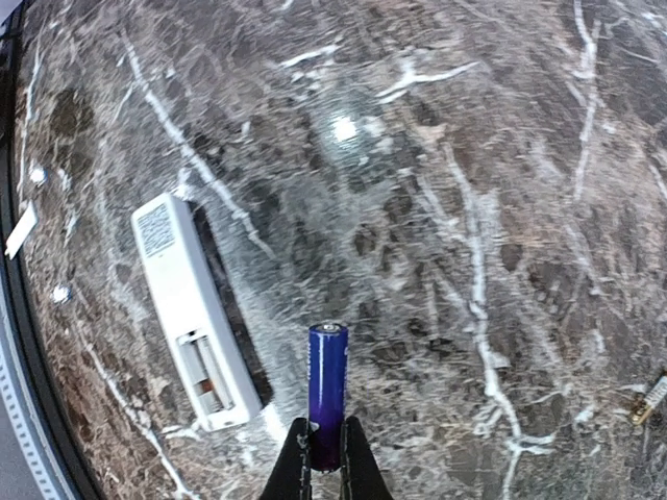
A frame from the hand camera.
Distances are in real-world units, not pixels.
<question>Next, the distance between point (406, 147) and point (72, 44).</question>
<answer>about 376 mm</answer>
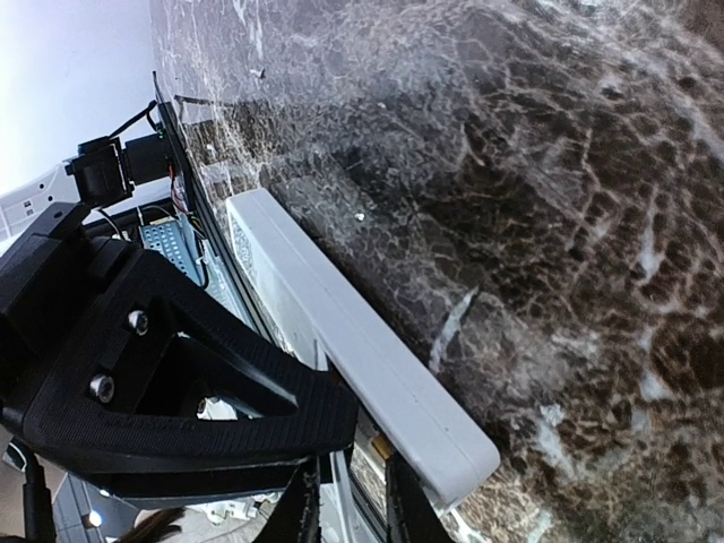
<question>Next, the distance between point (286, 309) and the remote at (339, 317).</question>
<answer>about 25 mm</answer>
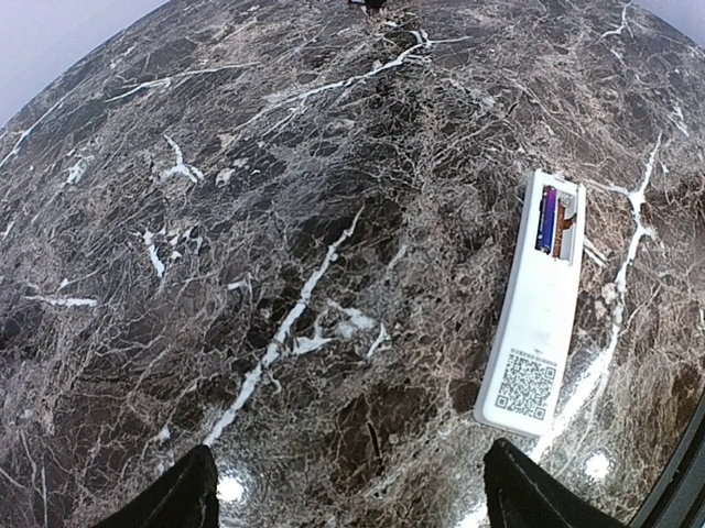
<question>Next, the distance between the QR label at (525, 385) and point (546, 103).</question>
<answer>about 222 mm</answer>
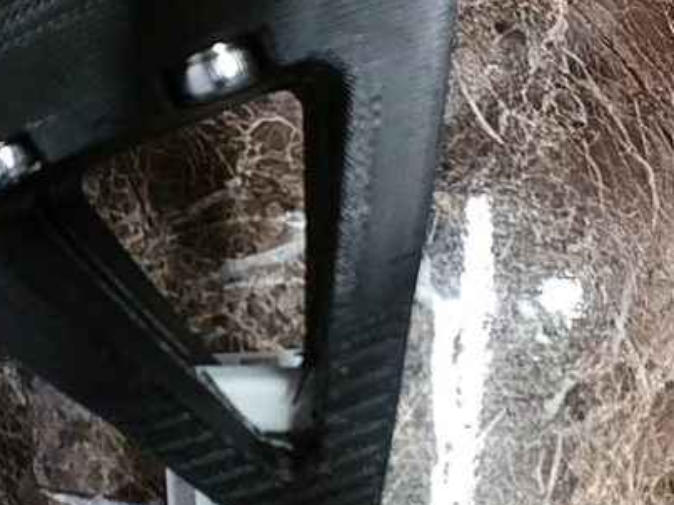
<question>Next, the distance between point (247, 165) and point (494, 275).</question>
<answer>about 62 mm</answer>
